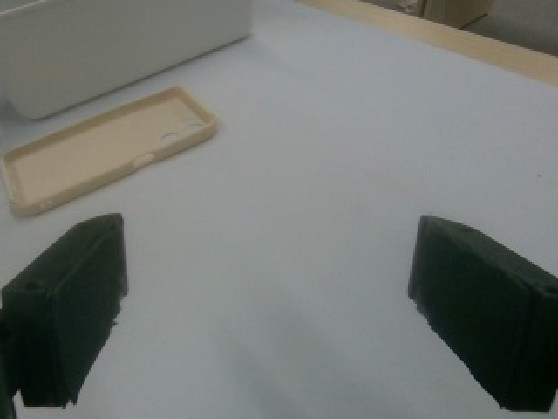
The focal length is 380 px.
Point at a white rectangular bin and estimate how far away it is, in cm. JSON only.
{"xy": [63, 48], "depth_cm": 31.7}
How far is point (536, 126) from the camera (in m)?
0.28
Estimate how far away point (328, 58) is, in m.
0.38
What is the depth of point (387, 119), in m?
0.30
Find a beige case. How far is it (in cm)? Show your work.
Pixel: (88, 154)
Edges: (6, 189), (205, 109)
Apparent span = sqrt((205 - 6)**2 + (189 - 109)**2) = 214 px
True span ~ 16.6 cm
Distance = focal length * true span / apparent span = 380 * 16.6 / 214 = 29.5 cm
